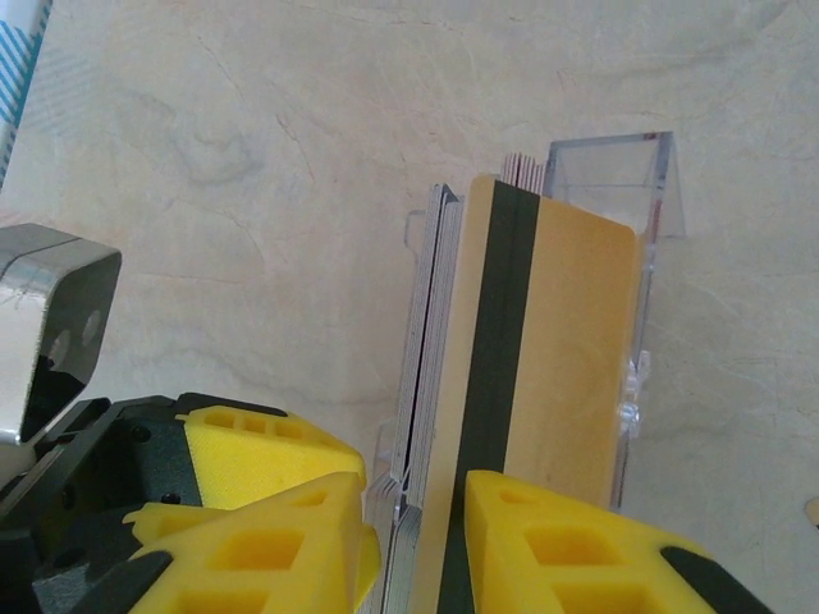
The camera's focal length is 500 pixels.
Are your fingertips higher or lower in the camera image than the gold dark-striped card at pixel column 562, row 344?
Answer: In the camera image, the fingertips appear lower than the gold dark-striped card at pixel column 562, row 344.
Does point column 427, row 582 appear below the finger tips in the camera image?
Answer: Yes.
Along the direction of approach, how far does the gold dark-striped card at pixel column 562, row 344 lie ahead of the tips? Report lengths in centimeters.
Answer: 2.2 centimeters.
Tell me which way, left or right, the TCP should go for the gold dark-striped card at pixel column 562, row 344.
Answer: Right, I think.
